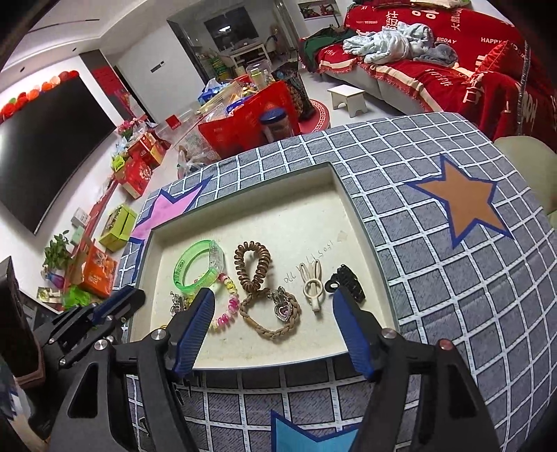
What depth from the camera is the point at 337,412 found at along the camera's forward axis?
0.419 ft

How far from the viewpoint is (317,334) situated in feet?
0.569

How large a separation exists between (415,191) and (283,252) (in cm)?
18.2

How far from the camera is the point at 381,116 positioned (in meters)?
1.236

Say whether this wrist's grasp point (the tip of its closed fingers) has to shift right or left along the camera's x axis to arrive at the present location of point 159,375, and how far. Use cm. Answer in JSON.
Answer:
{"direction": "left", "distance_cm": 3.9}

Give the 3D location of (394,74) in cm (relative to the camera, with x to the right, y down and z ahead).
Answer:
(68.1, -91.3, 78.0)

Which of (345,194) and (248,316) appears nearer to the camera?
(248,316)

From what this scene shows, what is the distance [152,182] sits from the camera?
1.988 meters

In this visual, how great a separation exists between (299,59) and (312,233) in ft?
10.496

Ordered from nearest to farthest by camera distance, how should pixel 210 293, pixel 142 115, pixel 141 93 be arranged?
1. pixel 210 293
2. pixel 142 115
3. pixel 141 93

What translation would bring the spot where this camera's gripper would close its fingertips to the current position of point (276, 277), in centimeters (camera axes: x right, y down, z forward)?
(0.3, 0.5, 9.1)

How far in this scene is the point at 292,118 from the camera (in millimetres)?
703

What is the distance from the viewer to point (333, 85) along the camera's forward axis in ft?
6.074

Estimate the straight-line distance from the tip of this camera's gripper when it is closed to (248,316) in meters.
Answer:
0.084

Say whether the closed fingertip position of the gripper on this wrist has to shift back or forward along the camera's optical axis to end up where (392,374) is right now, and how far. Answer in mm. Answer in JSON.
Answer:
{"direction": "back", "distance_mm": 77}

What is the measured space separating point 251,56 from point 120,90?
11.087ft

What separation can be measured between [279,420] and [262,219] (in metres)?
0.232

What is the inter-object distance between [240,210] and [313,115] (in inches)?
29.67

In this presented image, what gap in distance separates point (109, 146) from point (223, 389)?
306.8cm

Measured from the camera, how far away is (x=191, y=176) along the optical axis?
0.423 metres

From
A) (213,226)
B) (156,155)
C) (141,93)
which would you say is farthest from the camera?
(141,93)

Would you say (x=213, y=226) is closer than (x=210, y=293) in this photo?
No

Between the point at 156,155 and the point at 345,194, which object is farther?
the point at 156,155

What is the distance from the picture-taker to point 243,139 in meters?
0.642

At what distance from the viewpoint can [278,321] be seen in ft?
0.630

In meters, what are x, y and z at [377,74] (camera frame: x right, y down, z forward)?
(0.655, -1.024, 0.923)

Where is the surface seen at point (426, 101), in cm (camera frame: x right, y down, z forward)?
(72.3, -64.2, 65.2)
